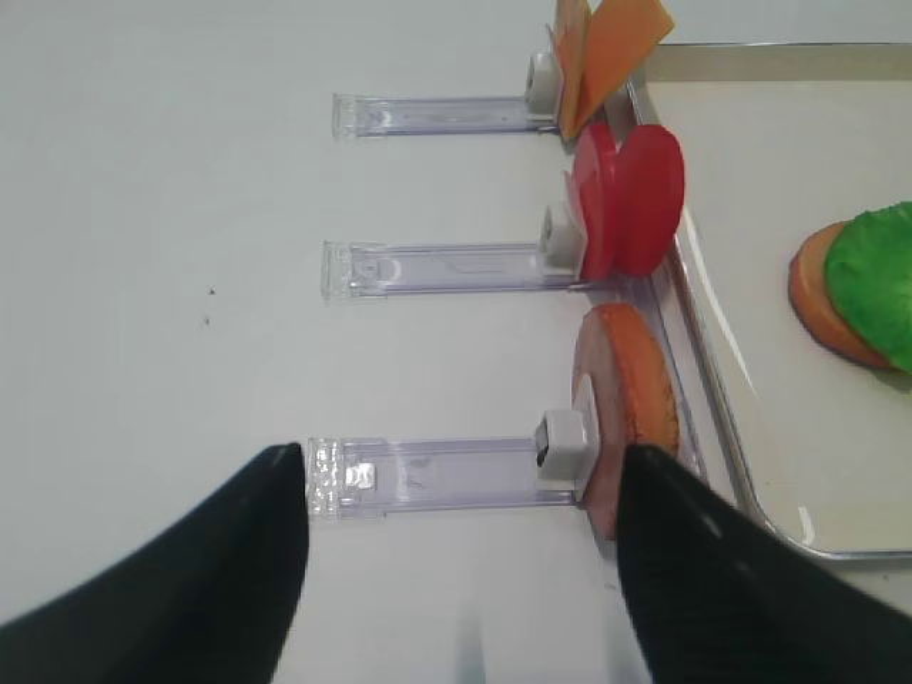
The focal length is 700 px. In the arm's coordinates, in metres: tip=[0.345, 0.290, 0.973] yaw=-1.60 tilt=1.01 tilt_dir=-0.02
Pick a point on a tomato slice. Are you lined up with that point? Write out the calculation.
Tomato slice: pixel (650, 163)
Spot straight below the gripper: (467, 679)
Error right in the image ≈ 0.097 m
Error up in the image ≈ 0.218 m
Image right, in the arm's axes = (cos(yaw), sin(yaw)) = (cos(-1.60), sin(-1.60)) = (-0.029, -1.000)
Image up, in the arm's axes = (-sin(yaw), cos(yaw)) = (1.000, -0.029)
Move = error right × image right + error up × image up = 0.097 × (-0.029, -1.000) + 0.218 × (1.000, -0.029) = (0.215, -0.103) m
Target = tip + move = (0.345, 0.290) + (0.215, -0.103) = (0.560, 0.187) m
Distance to move = √(0.215² + (-0.103)²) = 0.238 m
Lined up (within 0.02 m)? 0.238 ≥ 0.02, so no
